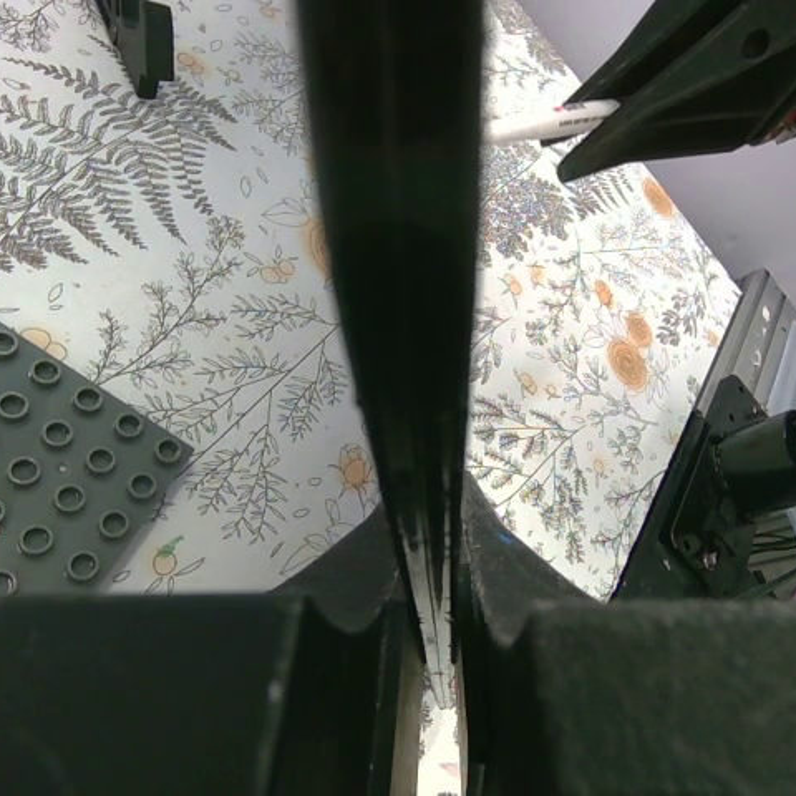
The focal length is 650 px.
[INFO] sideways move to the white marker: 1.7 inches right
[INFO] the white marker forward separation from the gripper tips along the gripper's axis: 5.7 inches
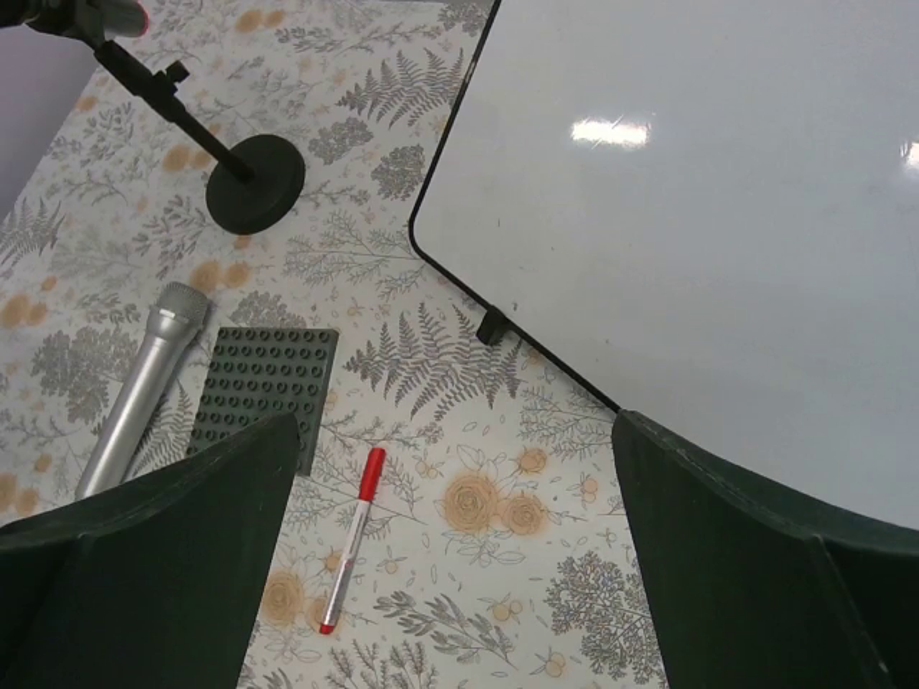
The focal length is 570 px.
[INFO] sideways move to the black strip: 3.3 inches right
[INFO] the marker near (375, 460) forward separation from the gripper tips along the gripper's axis: 5.5 inches
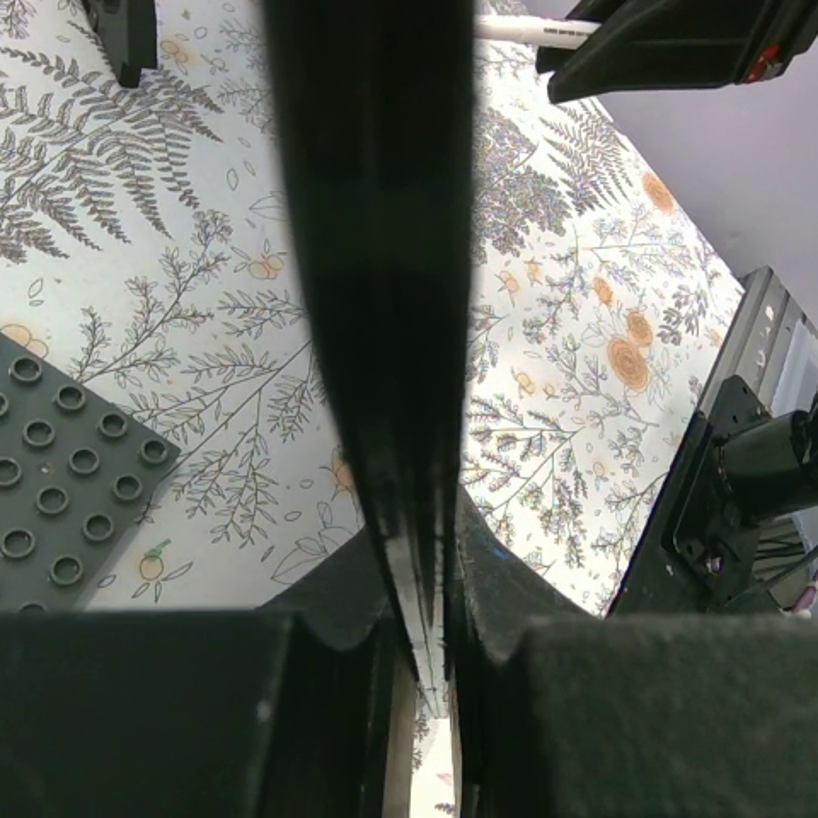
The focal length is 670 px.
[INFO] sideways move to the white marker: 2.2 inches right
[INFO] the white marker forward separation from the gripper tips along the gripper's axis: 8.2 inches
